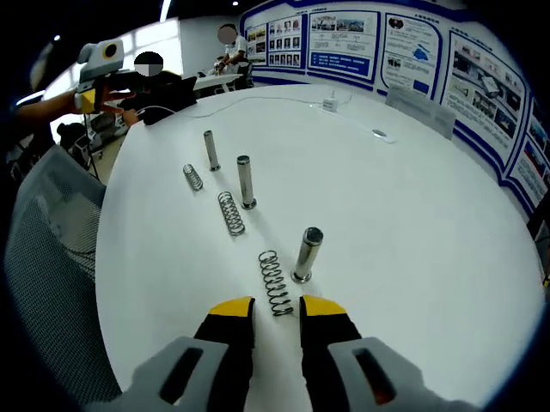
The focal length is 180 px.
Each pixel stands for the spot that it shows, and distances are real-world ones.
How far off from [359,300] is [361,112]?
23.83 inches

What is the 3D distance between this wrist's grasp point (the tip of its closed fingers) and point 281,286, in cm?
0.9

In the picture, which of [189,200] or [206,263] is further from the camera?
[189,200]

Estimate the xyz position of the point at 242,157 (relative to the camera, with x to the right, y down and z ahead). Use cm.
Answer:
(-3.1, -4.9, 15.3)

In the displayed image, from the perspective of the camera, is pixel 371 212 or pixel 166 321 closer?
pixel 166 321

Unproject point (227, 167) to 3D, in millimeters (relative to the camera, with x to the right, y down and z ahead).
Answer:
(-72, -63, 244)

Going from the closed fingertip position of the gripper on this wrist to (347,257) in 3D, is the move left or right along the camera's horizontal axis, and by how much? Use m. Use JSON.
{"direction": "right", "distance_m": 0.058}

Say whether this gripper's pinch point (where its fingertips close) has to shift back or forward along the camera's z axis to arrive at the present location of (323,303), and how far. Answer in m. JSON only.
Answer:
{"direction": "back", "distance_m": 0.033}

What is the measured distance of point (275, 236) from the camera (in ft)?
0.545

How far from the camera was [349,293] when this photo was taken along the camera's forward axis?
0.418 ft

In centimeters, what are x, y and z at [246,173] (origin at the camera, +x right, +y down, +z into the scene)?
(-2.9, -3.5, 15.9)

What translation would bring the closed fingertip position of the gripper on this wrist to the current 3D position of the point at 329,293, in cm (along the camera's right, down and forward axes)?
(3.7, 0.2, 0.4)

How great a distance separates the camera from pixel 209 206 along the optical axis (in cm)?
19.2

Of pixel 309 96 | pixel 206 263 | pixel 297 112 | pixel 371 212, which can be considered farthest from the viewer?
pixel 309 96

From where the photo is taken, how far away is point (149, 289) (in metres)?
0.121

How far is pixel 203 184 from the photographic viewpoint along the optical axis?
21.7 centimetres

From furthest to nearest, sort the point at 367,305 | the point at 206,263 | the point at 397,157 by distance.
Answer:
the point at 397,157 → the point at 206,263 → the point at 367,305

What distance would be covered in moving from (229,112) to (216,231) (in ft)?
1.335

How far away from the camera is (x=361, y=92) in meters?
1.758

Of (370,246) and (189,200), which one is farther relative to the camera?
(189,200)

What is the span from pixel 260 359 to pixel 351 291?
8.7 cm

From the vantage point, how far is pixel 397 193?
214mm

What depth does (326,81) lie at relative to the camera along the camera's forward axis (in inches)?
82.36

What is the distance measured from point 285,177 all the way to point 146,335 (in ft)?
0.759

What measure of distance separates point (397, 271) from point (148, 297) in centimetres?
22.9

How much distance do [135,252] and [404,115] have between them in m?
1.059

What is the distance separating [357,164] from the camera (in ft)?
0.843
